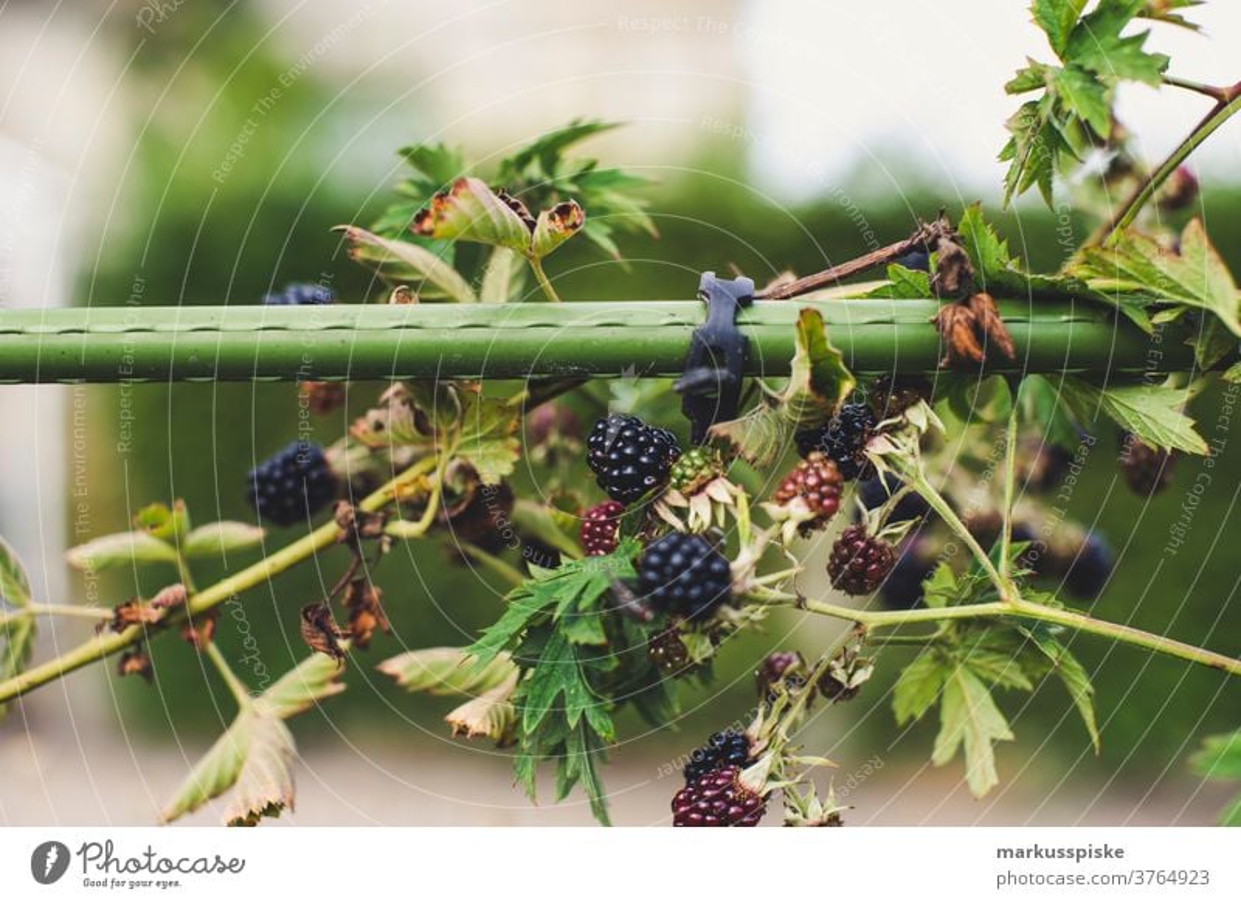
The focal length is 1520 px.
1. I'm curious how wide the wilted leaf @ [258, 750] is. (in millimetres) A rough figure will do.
~23 millimeters
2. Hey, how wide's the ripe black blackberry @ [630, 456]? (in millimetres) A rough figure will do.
~21 millimeters
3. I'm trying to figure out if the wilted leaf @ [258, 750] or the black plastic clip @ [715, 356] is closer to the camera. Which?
the black plastic clip
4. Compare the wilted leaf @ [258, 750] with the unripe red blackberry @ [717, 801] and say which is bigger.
the wilted leaf
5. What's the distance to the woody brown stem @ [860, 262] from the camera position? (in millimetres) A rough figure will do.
~362 millimeters
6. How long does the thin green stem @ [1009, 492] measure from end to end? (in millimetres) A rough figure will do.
~45 millimeters
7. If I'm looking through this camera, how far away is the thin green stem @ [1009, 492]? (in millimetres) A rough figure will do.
~367 millimeters
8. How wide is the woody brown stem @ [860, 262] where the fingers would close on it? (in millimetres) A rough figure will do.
~4 millimeters
